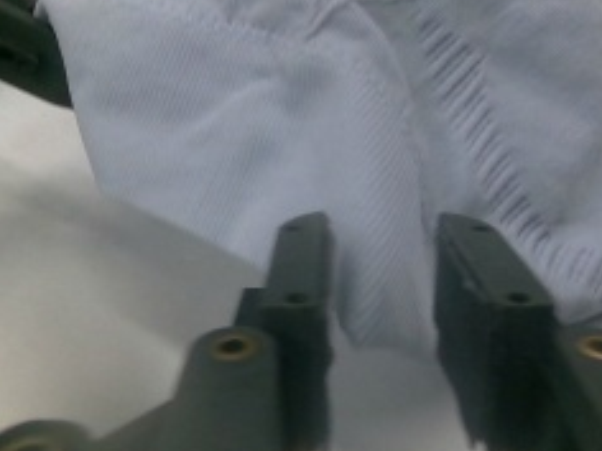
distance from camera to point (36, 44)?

About 17.8 centimetres.

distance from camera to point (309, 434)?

About 8.2 centimetres.

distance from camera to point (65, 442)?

About 6.4 centimetres.

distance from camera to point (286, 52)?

About 14.9 centimetres.

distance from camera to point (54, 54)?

About 18.0 centimetres.

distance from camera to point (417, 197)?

About 12.6 centimetres.

